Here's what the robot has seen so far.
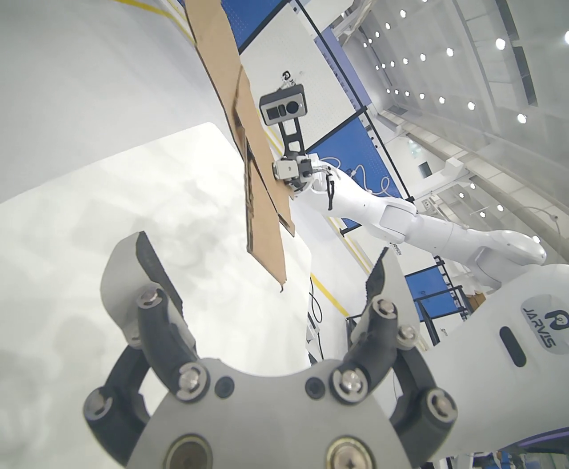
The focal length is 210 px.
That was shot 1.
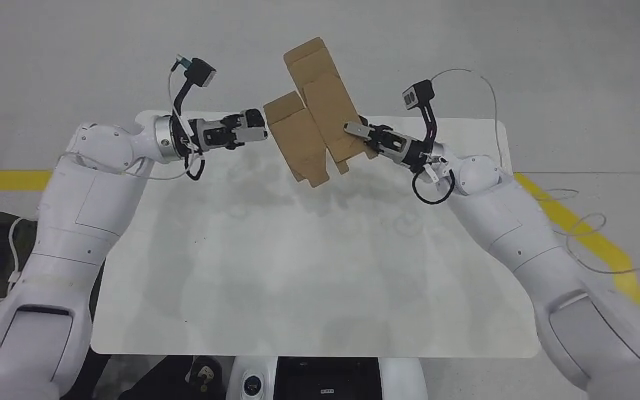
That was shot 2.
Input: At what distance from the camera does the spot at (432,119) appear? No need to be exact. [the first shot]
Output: approx. 521 cm
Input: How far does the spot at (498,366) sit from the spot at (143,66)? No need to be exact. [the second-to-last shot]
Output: approx. 230 cm
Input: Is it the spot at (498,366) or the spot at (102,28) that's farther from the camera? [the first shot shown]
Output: the spot at (102,28)
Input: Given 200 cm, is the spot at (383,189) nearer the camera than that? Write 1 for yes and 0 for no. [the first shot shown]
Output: 0
